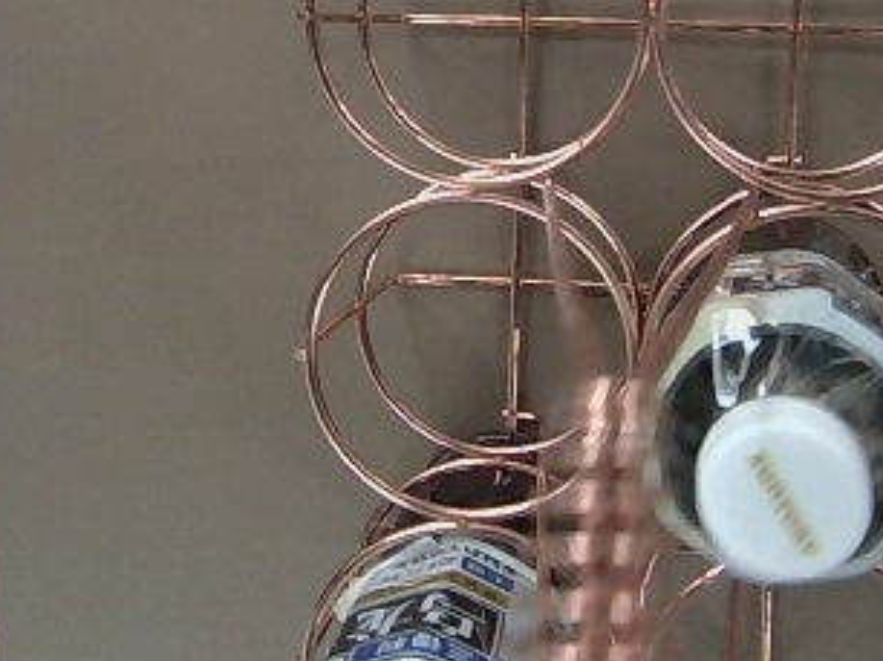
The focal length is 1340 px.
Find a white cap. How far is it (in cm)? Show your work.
Pixel: (780, 469)
Edge pixels: (784, 399), (784, 581)
Apparent size = 581 - 399 = 182 px
Real size: about 3.6 cm
Distance = focal length * real size / apparent size = 1340 * 3.6 / 182 = 26.5 cm
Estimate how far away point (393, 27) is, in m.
0.454
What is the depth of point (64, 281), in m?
0.472
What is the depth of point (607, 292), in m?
0.450
